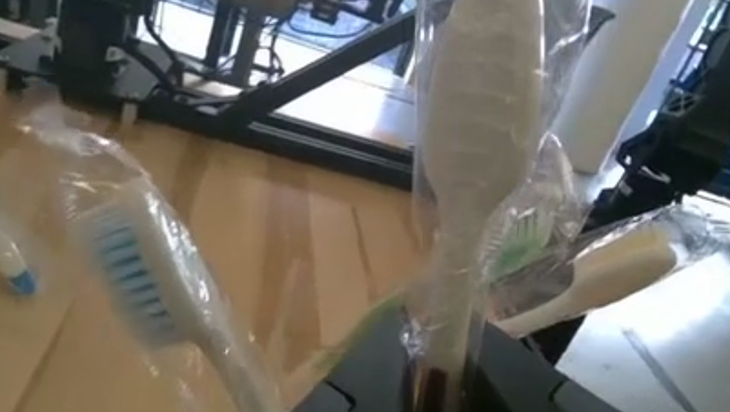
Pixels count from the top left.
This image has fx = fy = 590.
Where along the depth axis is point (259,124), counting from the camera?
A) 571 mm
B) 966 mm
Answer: A
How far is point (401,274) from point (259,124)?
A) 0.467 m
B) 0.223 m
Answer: B
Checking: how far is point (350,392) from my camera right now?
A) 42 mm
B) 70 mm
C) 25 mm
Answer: B
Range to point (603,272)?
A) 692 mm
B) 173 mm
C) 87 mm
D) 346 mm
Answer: B
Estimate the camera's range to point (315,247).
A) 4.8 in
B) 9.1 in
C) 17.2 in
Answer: C
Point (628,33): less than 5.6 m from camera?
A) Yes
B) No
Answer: A
